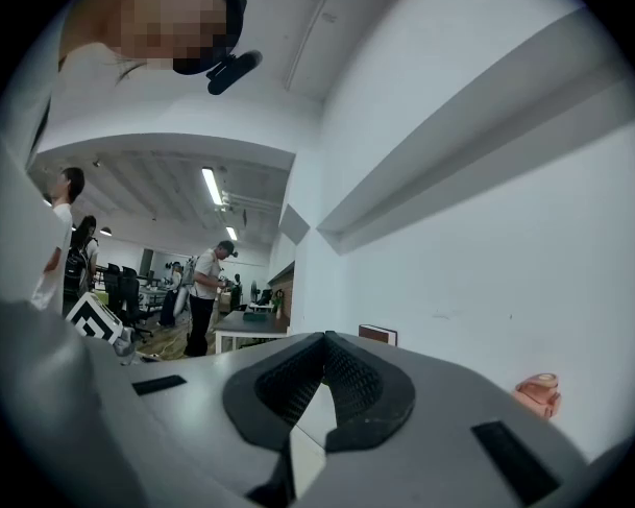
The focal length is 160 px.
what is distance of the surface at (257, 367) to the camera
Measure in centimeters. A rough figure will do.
I'd estimate 6 cm.
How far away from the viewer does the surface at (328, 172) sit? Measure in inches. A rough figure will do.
Roughly 33 in from the viewpoint.
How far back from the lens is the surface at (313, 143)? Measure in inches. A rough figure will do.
About 47 in from the camera.
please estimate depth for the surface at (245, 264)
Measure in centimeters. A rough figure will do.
The depth is 593 cm.
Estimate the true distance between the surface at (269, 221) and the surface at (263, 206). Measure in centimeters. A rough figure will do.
My estimate is 131 cm.
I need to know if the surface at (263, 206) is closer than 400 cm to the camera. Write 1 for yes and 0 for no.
1
